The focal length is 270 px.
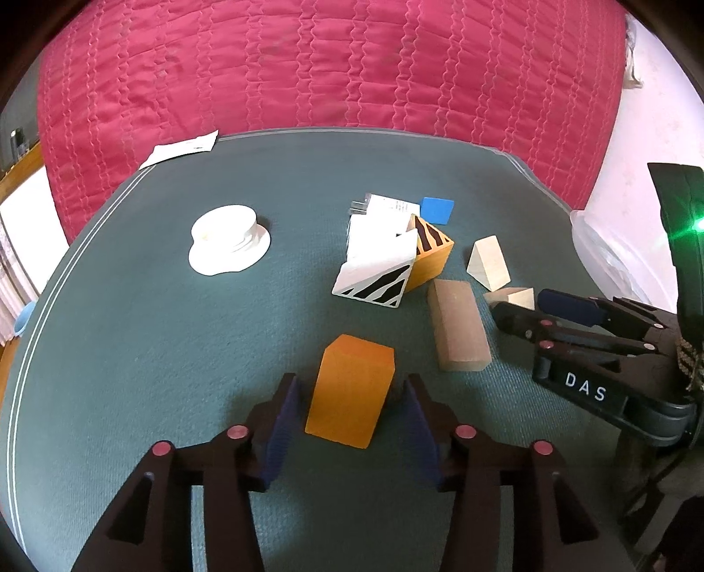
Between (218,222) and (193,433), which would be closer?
(193,433)

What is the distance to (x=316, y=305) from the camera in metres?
0.160

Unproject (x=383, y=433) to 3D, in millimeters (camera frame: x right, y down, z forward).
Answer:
(14, 57, 115)

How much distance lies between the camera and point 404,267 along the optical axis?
141 mm

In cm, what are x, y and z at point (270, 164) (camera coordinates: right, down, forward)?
(-10.7, -18.6, 30.2)

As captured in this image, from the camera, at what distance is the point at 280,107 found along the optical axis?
0.408 meters

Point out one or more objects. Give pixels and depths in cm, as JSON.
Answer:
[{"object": "orange block", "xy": [351, 396], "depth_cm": 10.3}, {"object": "green bench", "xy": [144, 335], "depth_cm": 13.2}]

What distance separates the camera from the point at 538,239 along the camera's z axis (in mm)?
251

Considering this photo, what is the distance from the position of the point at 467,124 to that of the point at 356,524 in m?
0.695

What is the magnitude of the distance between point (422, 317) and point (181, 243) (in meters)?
0.197

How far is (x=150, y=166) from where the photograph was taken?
0.323 m

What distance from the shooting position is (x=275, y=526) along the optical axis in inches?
3.24

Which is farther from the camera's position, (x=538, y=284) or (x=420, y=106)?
(x=420, y=106)

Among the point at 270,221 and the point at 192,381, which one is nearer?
the point at 192,381

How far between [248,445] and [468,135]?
0.686m

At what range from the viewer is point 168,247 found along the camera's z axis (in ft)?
0.612

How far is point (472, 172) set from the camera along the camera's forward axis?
35.7 centimetres

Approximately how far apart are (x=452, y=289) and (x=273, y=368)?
0.374ft
